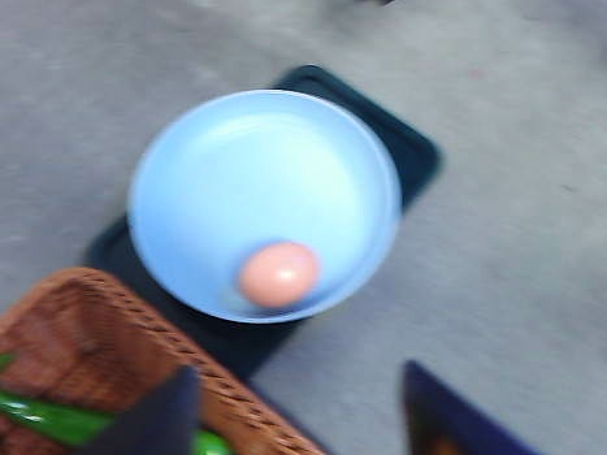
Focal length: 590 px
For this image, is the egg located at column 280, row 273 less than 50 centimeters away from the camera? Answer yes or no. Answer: Yes.
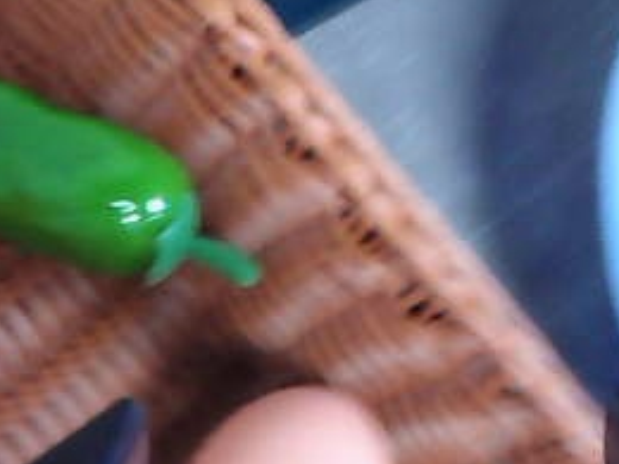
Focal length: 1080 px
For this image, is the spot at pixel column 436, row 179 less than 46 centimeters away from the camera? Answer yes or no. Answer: Yes.
